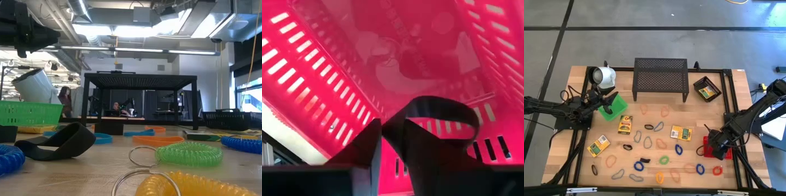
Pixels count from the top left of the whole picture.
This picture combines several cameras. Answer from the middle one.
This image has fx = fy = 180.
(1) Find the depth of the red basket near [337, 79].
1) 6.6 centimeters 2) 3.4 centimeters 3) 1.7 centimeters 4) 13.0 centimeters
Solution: 4)
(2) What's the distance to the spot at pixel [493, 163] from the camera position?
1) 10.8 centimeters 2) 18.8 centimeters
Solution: 1)
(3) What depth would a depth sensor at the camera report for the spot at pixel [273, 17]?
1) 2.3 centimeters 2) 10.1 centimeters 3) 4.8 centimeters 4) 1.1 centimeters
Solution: 2)
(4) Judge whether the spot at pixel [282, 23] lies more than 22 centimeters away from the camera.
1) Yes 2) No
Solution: 2)
